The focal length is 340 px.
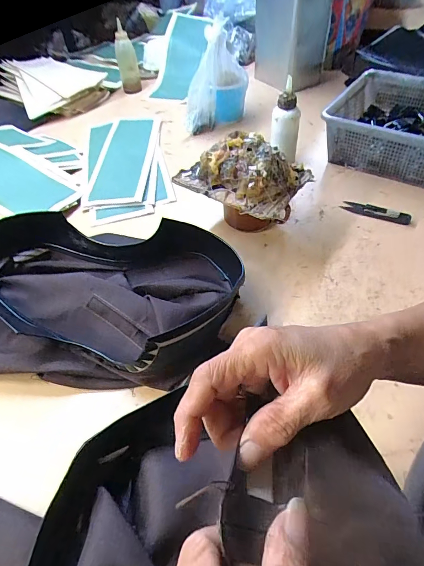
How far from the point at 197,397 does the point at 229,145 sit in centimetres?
36.1

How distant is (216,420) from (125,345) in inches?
8.78

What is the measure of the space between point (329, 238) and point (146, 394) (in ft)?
1.090

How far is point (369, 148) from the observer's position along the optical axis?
557 millimetres

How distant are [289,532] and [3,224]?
478 mm

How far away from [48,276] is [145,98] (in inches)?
24.78

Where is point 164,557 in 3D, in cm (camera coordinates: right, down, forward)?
(-3.7, 21.2, 26.6)

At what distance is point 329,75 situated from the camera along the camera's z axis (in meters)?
0.886

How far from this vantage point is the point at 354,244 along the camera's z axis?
486 millimetres

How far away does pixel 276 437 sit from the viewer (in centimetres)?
16.4

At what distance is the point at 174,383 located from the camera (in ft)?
1.188

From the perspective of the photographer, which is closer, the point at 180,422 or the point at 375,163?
the point at 180,422

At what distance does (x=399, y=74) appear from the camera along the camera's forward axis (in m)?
0.655

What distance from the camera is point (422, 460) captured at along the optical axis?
27.1cm

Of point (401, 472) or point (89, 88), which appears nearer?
point (401, 472)

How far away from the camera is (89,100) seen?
0.840m

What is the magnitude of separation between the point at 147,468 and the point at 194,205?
40.2cm

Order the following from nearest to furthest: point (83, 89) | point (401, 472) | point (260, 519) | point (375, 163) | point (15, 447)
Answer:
point (260, 519) < point (401, 472) < point (15, 447) < point (375, 163) < point (83, 89)

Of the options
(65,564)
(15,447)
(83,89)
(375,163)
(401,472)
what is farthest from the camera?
(83,89)

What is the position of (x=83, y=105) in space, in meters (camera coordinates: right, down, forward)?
(-0.312, -0.430, 0.833)

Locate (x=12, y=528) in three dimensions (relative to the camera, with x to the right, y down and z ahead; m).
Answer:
(-0.162, 0.199, 0.279)

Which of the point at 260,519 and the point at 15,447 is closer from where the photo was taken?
the point at 260,519

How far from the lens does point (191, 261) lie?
0.469 metres
